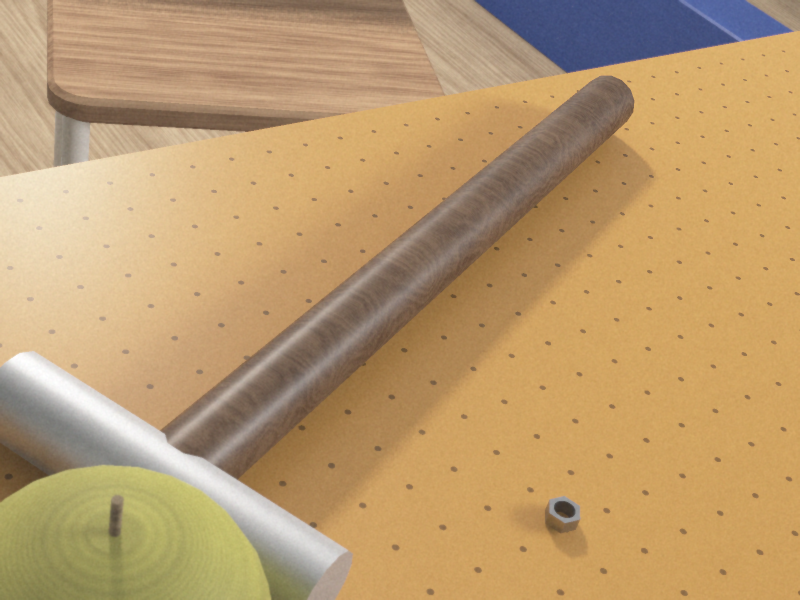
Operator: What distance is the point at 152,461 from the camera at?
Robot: ~0.330 m
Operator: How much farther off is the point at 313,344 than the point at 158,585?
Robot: ~0.130 m
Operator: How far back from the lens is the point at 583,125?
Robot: ~0.525 m
